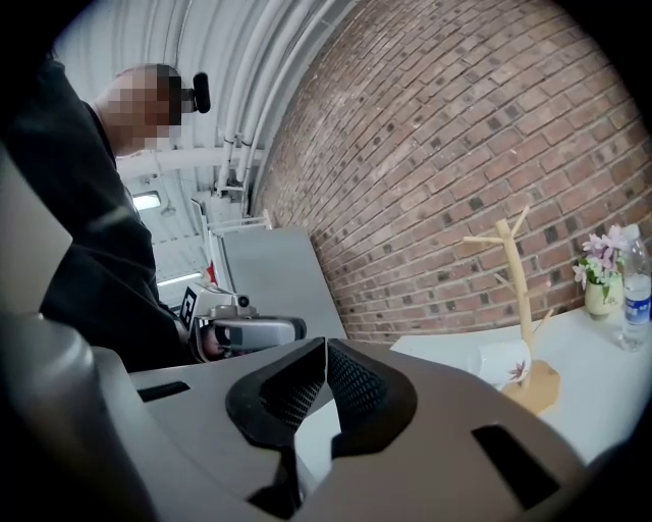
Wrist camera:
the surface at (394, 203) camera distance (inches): 22.1
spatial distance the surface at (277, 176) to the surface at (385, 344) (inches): 61.9
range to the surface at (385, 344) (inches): 28.9
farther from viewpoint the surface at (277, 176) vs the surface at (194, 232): surface at (194, 232)
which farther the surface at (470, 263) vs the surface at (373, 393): surface at (470, 263)
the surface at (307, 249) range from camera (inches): 36.8
